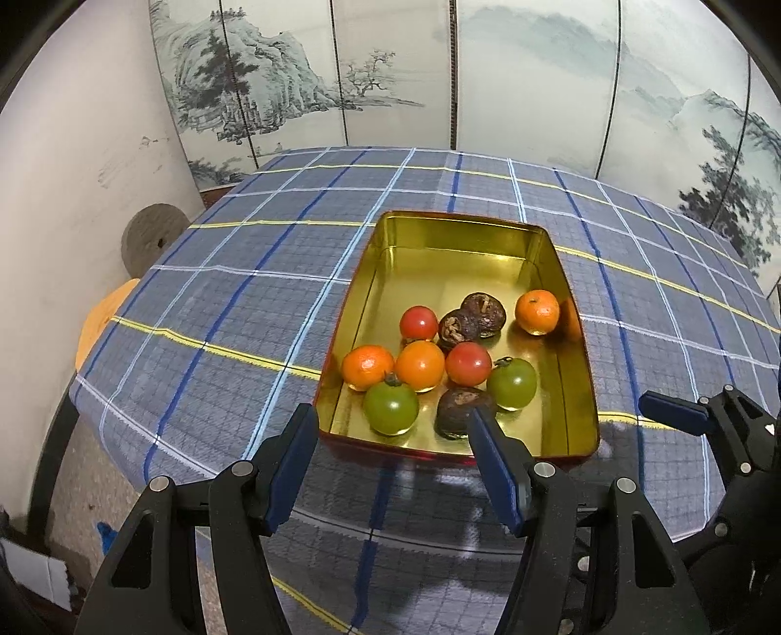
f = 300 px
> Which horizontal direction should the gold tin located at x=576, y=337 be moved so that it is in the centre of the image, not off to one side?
Left.
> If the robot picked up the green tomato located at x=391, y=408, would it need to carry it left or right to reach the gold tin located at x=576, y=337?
Right.
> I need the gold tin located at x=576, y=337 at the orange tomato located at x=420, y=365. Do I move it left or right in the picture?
Left.
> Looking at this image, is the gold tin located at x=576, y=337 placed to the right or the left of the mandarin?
Right.
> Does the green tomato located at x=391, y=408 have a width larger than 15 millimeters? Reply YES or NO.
YES.
